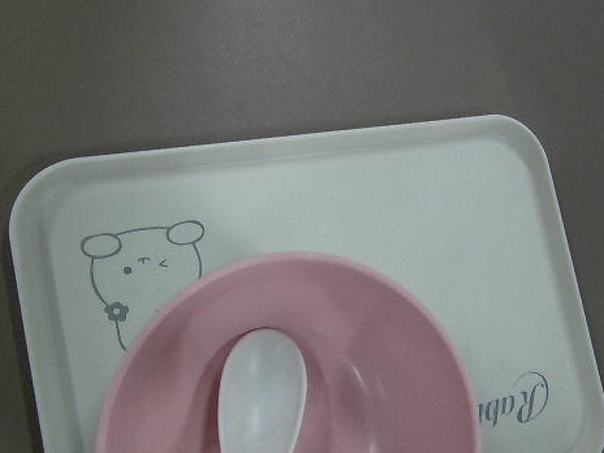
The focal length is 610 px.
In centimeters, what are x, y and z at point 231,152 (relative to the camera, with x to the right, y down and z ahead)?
(-3.7, -3.9, 32.3)

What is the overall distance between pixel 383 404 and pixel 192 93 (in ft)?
0.621

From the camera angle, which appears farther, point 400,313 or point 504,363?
point 504,363

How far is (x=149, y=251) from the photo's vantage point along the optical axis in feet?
1.004

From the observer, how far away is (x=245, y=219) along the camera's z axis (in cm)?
32.4

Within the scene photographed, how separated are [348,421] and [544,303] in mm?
166

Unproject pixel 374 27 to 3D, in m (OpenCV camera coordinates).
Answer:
(0.044, -0.121, 0.372)

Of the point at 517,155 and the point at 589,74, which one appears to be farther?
the point at 589,74

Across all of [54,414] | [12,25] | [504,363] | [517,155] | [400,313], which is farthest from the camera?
[517,155]

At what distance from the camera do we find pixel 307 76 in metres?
0.352

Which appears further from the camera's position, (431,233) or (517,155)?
(517,155)

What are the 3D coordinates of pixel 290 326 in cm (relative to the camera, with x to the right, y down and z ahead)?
(-0.5, 4.4, 26.6)

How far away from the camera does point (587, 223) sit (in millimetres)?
394

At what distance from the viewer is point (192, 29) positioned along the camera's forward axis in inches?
13.24

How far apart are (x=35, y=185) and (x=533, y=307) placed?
0.943 ft

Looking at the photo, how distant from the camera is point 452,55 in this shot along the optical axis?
386mm

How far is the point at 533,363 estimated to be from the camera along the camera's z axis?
1.187ft

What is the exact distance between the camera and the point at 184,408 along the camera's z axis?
250mm

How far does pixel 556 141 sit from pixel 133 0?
275 millimetres

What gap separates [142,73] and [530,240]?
250mm

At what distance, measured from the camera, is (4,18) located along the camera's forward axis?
308mm

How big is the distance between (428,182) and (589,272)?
12.6cm

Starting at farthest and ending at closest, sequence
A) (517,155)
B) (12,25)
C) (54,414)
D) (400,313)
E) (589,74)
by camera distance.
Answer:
1. (589,74)
2. (517,155)
3. (12,25)
4. (54,414)
5. (400,313)
